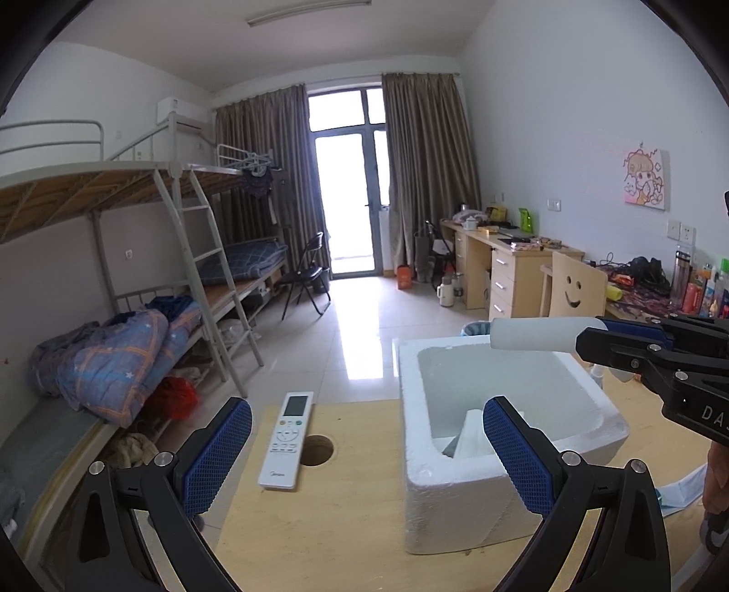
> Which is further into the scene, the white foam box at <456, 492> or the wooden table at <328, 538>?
The more distant is the wooden table.
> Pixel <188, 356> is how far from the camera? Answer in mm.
Close to 1891 millimeters.
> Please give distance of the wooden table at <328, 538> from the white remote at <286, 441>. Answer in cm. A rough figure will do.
15 centimeters or so.
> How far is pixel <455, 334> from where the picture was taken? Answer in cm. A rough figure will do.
Roughly 210 centimeters.
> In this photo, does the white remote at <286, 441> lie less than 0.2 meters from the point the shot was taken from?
No
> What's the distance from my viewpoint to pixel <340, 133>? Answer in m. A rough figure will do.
I'd say 3.01 meters.
